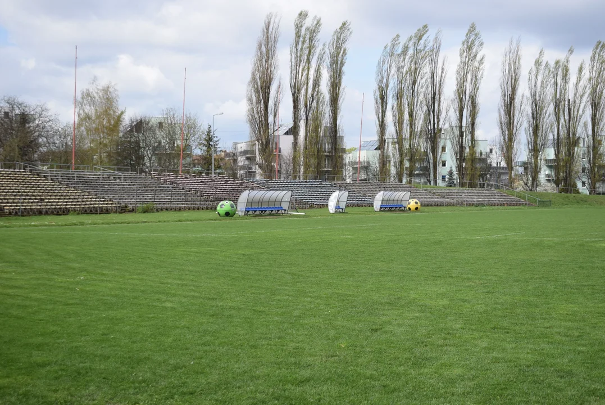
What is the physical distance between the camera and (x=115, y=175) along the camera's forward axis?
139 ft

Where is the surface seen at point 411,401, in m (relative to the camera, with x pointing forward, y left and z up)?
(4.32, -0.88, -1.61)

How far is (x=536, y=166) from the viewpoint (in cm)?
6272

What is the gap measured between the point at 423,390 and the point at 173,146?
208ft

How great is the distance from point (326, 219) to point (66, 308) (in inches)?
919

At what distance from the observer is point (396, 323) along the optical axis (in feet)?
21.9

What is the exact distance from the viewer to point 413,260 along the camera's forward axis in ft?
40.6

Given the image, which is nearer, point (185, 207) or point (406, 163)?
point (185, 207)

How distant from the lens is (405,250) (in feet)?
46.6

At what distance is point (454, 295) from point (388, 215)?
27.0m

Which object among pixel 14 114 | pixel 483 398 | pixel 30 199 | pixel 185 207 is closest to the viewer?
pixel 483 398

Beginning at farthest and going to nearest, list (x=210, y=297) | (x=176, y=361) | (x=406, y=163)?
1. (x=406, y=163)
2. (x=210, y=297)
3. (x=176, y=361)

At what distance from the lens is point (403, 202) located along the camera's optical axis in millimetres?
41906

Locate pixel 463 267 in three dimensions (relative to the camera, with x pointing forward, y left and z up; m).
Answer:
(11.27, -3.39, -1.37)

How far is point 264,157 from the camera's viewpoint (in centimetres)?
5538

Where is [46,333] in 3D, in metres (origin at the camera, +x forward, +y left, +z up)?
(6.08, 2.91, -1.49)

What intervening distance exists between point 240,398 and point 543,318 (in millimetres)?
4470

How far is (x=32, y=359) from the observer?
523cm

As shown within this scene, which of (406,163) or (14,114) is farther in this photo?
(406,163)

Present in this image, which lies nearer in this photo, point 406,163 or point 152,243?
point 152,243

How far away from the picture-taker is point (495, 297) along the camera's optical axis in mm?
8211

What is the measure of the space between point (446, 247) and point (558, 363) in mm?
9760

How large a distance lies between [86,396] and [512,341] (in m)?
4.39
